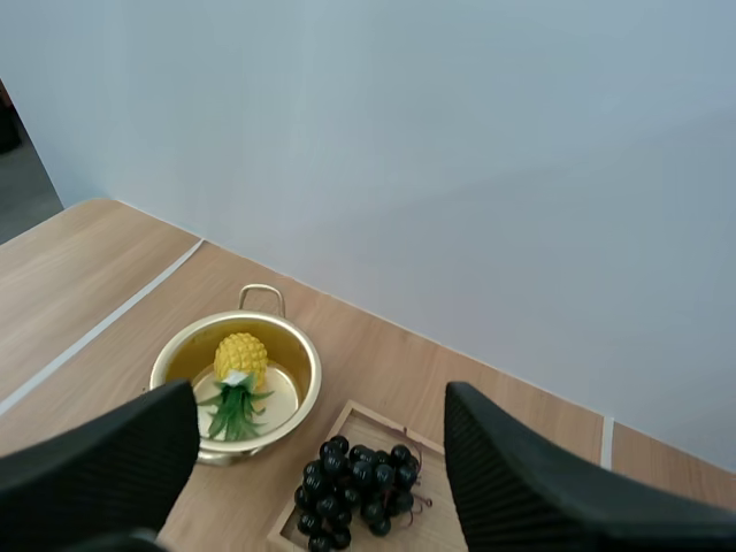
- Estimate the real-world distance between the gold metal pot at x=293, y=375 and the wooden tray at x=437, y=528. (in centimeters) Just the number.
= 22.2
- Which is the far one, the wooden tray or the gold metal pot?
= gold metal pot
